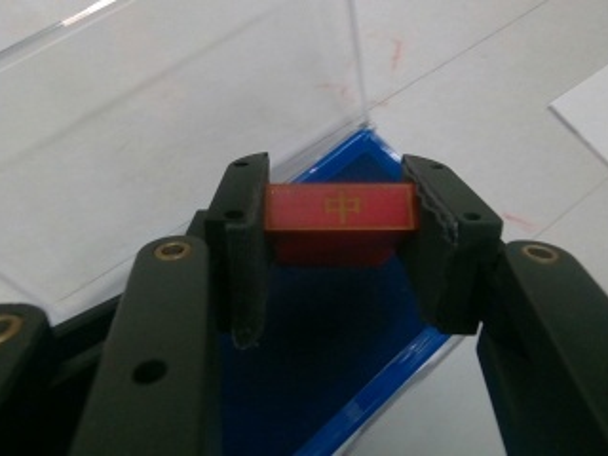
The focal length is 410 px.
point x=550, y=230–the gold character at x=341, y=206 distance (cm):
12.2
pixel of the shallow blue tray:
x=379, y=379
point x=513, y=50 camera range (cm):
21.2
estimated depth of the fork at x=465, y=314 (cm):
Not in frame
